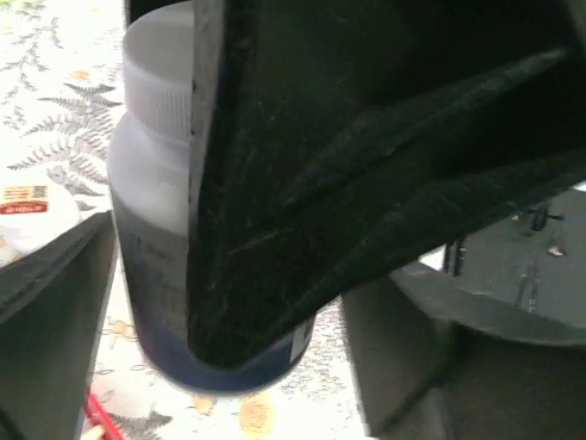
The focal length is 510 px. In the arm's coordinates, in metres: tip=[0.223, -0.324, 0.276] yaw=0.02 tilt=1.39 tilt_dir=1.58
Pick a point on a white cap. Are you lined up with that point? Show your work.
White cap: pixel (157, 49)
Spot straight below the gripper: (208, 363)
Error right in the picture ~ -0.013 m
Error up in the picture ~ 0.003 m
Picture right, in the arm's axes = (cos(yaw), sin(yaw)) = (cos(0.02), sin(0.02)) = (1.000, 0.020)
Picture up, in the arm's axes = (-sin(yaw), cos(yaw)) = (-0.020, 1.000)
Move = error right * picture right + error up * picture up = -0.013 * (1.000, 0.020) + 0.003 * (-0.020, 1.000) = (-0.013, 0.003) m
Goal = tip + move = (0.223, -0.324) + (-0.013, 0.003) = (0.210, -0.321) m
Distance to move = sqrt((-0.013)**2 + 0.003**2) = 0.013 m
Lined up (within 0.02 m)? 0.013 < 0.02, so yes
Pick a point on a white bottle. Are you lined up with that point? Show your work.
White bottle: pixel (150, 141)
Spot straight below the gripper: (208, 363)
Error right in the picture ~ -0.014 m
Error up in the picture ~ -0.010 m, ignoring height (the point only appears above the landing spot because of the viewpoint)
Picture right, in the arm's axes = (cos(yaw), sin(yaw)) = (cos(0.02), sin(0.02)) = (1.000, 0.020)
Picture up, in the arm's axes = (-sin(yaw), cos(yaw)) = (-0.020, 1.000)
Move = error right * picture right + error up * picture up = -0.014 * (1.000, 0.020) + (-0.010) * (-0.020, 1.000) = (-0.014, -0.010) m
Goal = tip + move = (0.223, -0.324) + (-0.014, -0.010) = (0.209, -0.334) m
Distance to move = sqrt((-0.014)**2 + (-0.010)**2) = 0.017 m
Lined up (within 0.02 m)? 0.017 < 0.02, so yes
